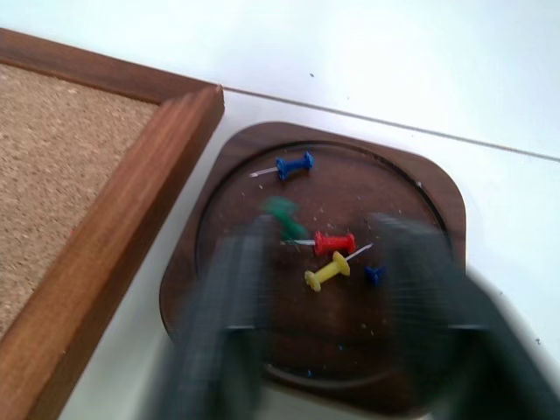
What is the depth value of the dark brown tray at (437, 188)?
Options: 4.7 cm | 8.0 cm | 13.6 cm | 2.8 cm
13.6 cm
Depth of the spot at (288, 207) from the viewer?
Options: 12.8 cm | 5.8 cm
12.8 cm
So how far away from us is the spot at (96, 300) in this picture?
Options: 2.1 cm | 9.9 cm | 3.5 cm | 5.9 cm
9.9 cm
Please report how much more distance separates the camera from the spot at (276, 58) than from the spot at (14, 232).
Options: 6.9 cm | 14.8 cm | 3.2 cm | 31.6 cm
6.9 cm
What's the depth of the spot at (116, 305) in this frame?
Options: 6.3 cm | 10.8 cm
10.8 cm
Can you tell if the spot at (325, 334) is closer to the camera than the spot at (421, 165)?
Options: No | Yes
Yes
Determine the distance from the spot at (96, 300) to the dark brown tray at (437, 188).
Options: 12.6 cm | 22.3 cm
12.6 cm
How far off is the spot at (325, 334) from the spot at (421, 165)?
Options: 12.3 cm | 18.6 cm | 8.1 cm
8.1 cm
